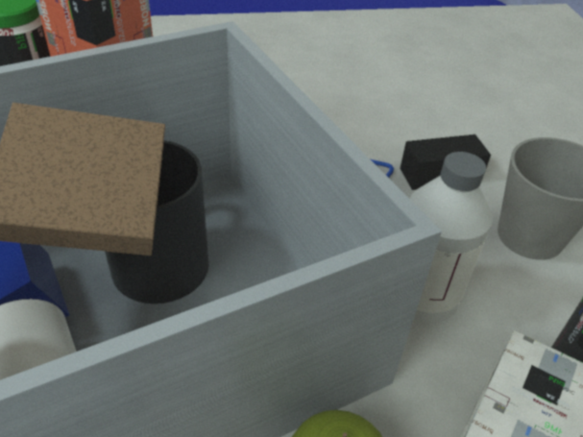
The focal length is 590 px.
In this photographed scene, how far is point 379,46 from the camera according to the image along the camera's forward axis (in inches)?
34.63

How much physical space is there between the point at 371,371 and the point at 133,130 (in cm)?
25.3

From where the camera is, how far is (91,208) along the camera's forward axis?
39.8cm

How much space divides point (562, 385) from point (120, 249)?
31.0 centimetres

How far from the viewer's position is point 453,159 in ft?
1.439

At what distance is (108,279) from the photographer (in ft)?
1.732

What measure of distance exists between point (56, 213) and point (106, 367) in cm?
14.8

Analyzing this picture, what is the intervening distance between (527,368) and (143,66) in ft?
1.267

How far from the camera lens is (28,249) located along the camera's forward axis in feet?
1.554

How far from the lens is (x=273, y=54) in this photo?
849 mm

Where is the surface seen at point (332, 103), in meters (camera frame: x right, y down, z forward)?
(0.053, -0.147, 0.763)

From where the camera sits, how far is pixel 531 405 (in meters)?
0.376

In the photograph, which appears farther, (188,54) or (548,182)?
(548,182)

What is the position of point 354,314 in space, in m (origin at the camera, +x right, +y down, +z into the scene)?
(0.039, 0.060, 0.365)

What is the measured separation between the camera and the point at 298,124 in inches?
18.02

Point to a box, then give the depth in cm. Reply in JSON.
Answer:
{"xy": [74, 182], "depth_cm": 40.7}

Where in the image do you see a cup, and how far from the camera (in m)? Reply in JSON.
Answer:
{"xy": [546, 213], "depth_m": 0.527}
